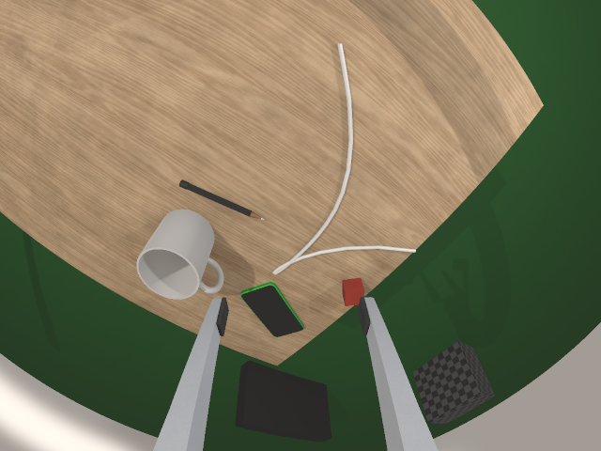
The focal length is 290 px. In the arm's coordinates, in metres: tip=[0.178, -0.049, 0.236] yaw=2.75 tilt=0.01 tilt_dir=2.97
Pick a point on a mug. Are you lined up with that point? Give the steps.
Mug: pixel (170, 267)
Where the gripper would land: (290, 149)
Offset right in the picture ≈ -0.190 m
Offset up in the picture ≈ -0.166 m
Picture right, in the arm's axes = (cos(yaw), sin(yaw)) = (cos(2.75), sin(2.75)) = (-0.924, 0.382)
Picture up, in the arm's axes = (-sin(yaw), cos(yaw)) = (-0.382, -0.924)
Move = offset right × picture right + offset up × picture up = -0.190 × (-0.924, 0.382) + (-0.166) × (-0.382, -0.924) = (0.239, 0.081) m
New position = tip + move = (0.178, -0.049) + (0.239, 0.081) = (0.417, 0.032) m
Distance to move = √(0.239² + 0.081²) = 0.252 m
Lined up (within 0.02 m)? 0.252 ≥ 0.02, so no
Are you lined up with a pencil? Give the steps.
Pencil: pixel (218, 199)
Where the gripper would land: (290, 149)
Offset right in the picture ≈ -0.102 m
Offset up in the picture ≈ -0.068 m
Picture right, in the arm's axes = (cos(yaw), sin(yaw)) = (cos(2.75), sin(2.75)) = (-0.924, 0.382)
Picture up, in the arm's axes = (-sin(yaw), cos(yaw)) = (-0.382, -0.924)
Move = offset right × picture right + offset up × picture up = -0.102 × (-0.924, 0.382) + (-0.068) × (-0.382, -0.924) = (0.120, 0.024) m
New position = tip + move = (0.178, -0.049) + (0.120, 0.024) = (0.298, -0.025) m
Distance to move = √(0.120² + 0.024²) = 0.122 m
Lined up (within 0.02 m)? 0.122 ≥ 0.02, so no
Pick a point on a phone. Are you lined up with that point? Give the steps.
Phone: pixel (272, 309)
Where the gripper would land: (290, 149)
Offset right in the picture ≈ -0.036 m
Offset up in the picture ≈ -0.294 m
Picture right, in the arm's axes = (cos(yaw), sin(yaw)) = (cos(2.75), sin(2.75)) = (-0.924, 0.382)
Picture up, in the arm's axes = (-sin(yaw), cos(yaw)) = (-0.382, -0.924)
Move = offset right × picture right + offset up × picture up = -0.036 × (-0.924, 0.382) + (-0.294) × (-0.382, -0.924) = (0.146, 0.258) m
New position = tip + move = (0.178, -0.049) + (0.146, 0.258) = (0.324, 0.209) m
Distance to move = √(0.146² + 0.258²) = 0.296 m
Lined up (within 0.02 m)? 0.296 ≥ 0.02, so no
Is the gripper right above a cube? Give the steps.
Cube: pixel (352, 291)
Where the gripper would land: (290, 149)
Offset right in the picture ≈ 0.101 m
Offset up in the picture ≈ -0.229 m
Picture right, in the arm's axes = (cos(yaw), sin(yaw)) = (cos(2.75), sin(2.75)) = (-0.924, 0.382)
Picture up, in the arm's axes = (-sin(yaw), cos(yaw)) = (-0.382, -0.924)
Move = offset right × picture right + offset up × picture up = 0.101 × (-0.924, 0.382) + (-0.229) × (-0.382, -0.924) = (-0.006, 0.250) m
New position = tip + move = (0.178, -0.049) + (-0.006, 0.250) = (0.172, 0.201) m
Distance to move = √((-0.006)² + 0.250²) = 0.250 m
Lined up (within 0.02 m)? 0.250 ≥ 0.02, so no
